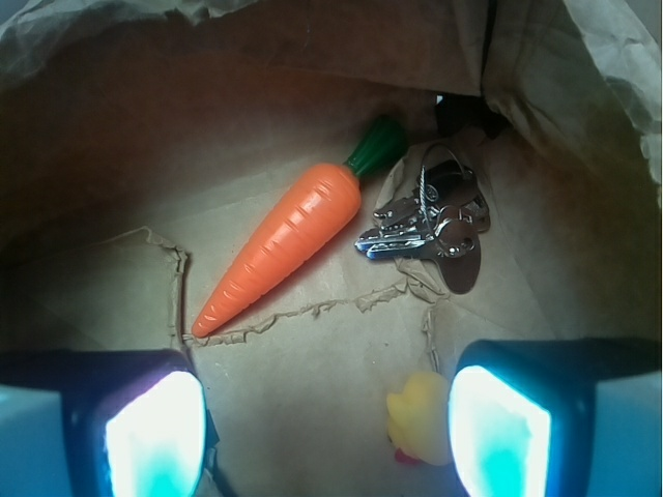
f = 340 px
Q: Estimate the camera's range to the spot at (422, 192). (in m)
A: Its depth is about 0.158 metres.
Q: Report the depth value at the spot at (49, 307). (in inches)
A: Around 6.1 inches.
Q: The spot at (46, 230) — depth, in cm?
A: Roughly 15.7 centimetres from the viewpoint.
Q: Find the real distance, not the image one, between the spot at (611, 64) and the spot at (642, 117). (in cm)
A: It's about 1.3 centimetres.
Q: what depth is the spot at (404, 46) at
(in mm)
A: Looks like 109 millimetres.
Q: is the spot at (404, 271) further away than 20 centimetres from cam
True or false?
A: False.
